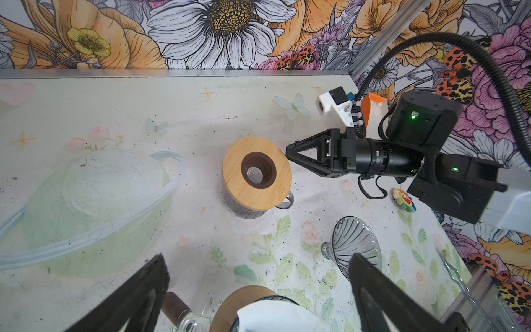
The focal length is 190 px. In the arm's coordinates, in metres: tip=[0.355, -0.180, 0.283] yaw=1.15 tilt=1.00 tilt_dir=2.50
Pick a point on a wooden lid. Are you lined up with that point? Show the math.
Wooden lid: pixel (253, 152)
Where the gripper would land, going straight down: (207, 268)
Error right in the picture ≈ 0.048 m
Error up in the picture ≈ 0.160 m
Picture right, in the arm's axes = (cos(yaw), sin(yaw)) = (cos(1.15), sin(1.15)) = (0.408, 0.913)
Picture up, in the arm's axes = (-sin(yaw), cos(yaw)) = (-0.913, 0.408)
Move = error right × picture right + error up × picture up = 0.048 × (0.408, 0.913) + 0.160 × (-0.913, 0.408) = (-0.126, 0.109) m
New position = tip + move = (0.355, -0.180) + (-0.126, 0.109) = (0.229, -0.071) m
Length of the move = √((-0.126)² + 0.109²) = 0.167 m
Lined up (within 0.02 m)? 0.167 ≥ 0.02, so no
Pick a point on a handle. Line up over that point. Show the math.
Handle: pixel (288, 205)
Where the gripper would land, going straight down: (207, 268)
Error right in the picture ≈ 0.161 m
Error up in the picture ≈ 0.111 m
Picture right, in the arm's axes = (cos(yaw), sin(yaw)) = (cos(1.15), sin(1.15)) = (0.408, 0.913)
Picture up, in the arm's axes = (-sin(yaw), cos(yaw)) = (-0.913, 0.408)
Move = error right × picture right + error up × picture up = 0.161 × (0.408, 0.913) + 0.111 × (-0.913, 0.408) = (-0.036, 0.192) m
New position = tip + move = (0.355, -0.180) + (-0.036, 0.192) = (0.319, 0.012) m
Length of the move = √((-0.036)² + 0.192²) = 0.195 m
Lined up before moving (within 0.02 m)? 0.195 ≥ 0.02, so no
